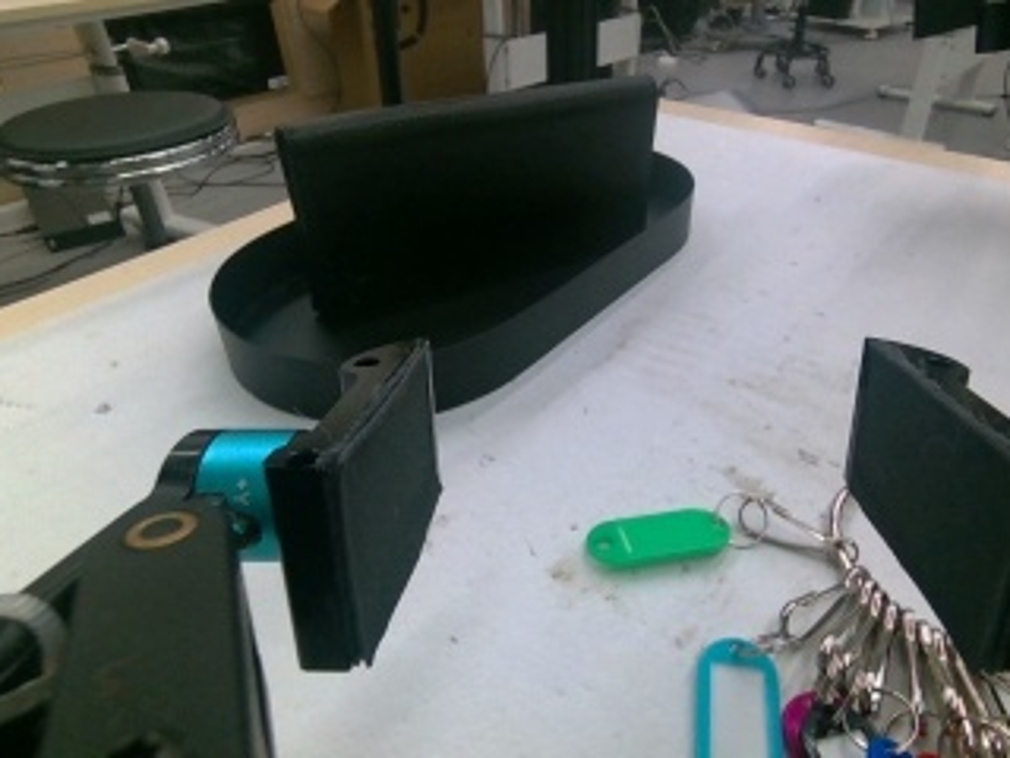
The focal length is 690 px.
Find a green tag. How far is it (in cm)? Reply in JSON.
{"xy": [673, 535], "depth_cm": 22.5}
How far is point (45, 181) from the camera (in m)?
0.90
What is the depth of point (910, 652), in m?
0.19
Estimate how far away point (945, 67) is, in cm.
245.5
